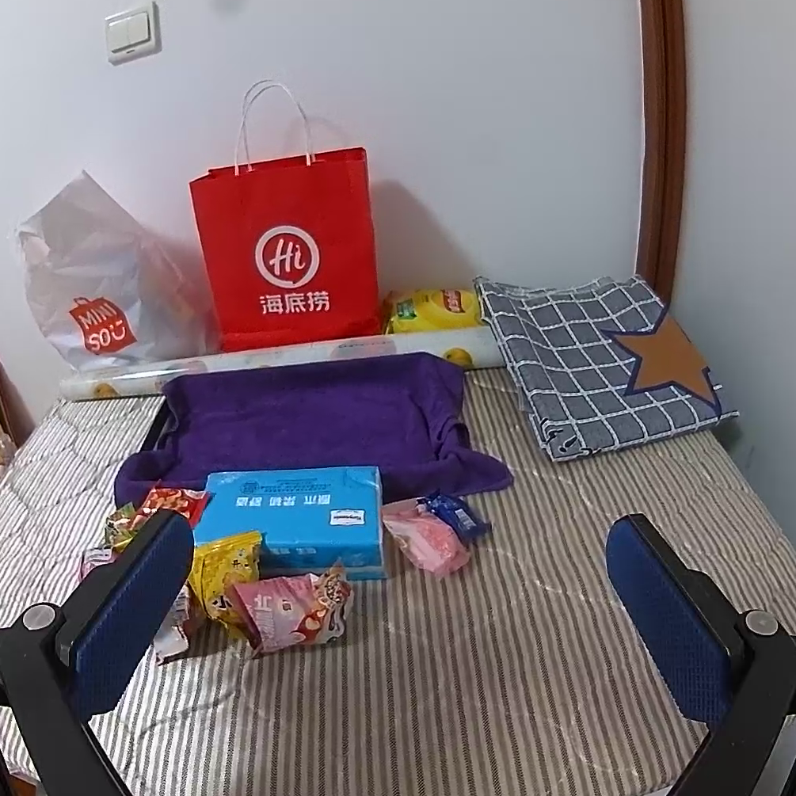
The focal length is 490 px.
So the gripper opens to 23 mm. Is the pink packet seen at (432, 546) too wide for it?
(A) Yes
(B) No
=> (A)
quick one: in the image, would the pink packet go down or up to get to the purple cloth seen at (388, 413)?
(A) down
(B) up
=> (B)
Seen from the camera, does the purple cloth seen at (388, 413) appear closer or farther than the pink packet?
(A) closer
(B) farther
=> (B)
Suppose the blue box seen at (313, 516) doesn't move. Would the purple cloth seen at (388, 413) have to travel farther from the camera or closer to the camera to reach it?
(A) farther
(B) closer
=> (B)
